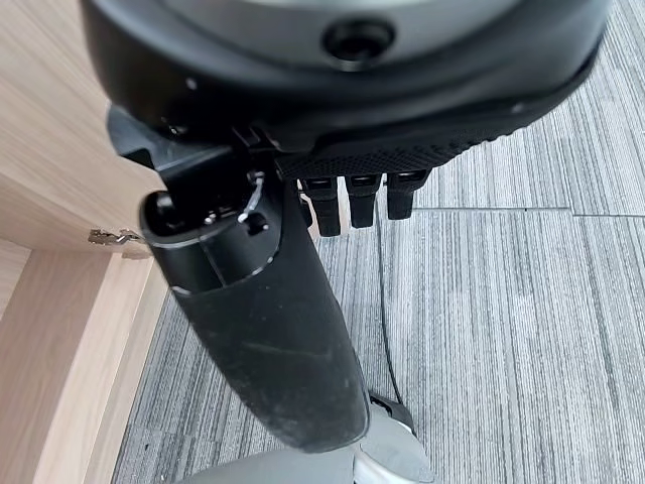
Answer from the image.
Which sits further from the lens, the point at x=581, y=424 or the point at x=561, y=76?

the point at x=581, y=424

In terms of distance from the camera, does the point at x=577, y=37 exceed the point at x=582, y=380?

no

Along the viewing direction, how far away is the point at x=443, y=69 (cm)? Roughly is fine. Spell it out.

five centimetres

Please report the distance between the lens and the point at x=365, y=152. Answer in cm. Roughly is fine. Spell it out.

seven centimetres

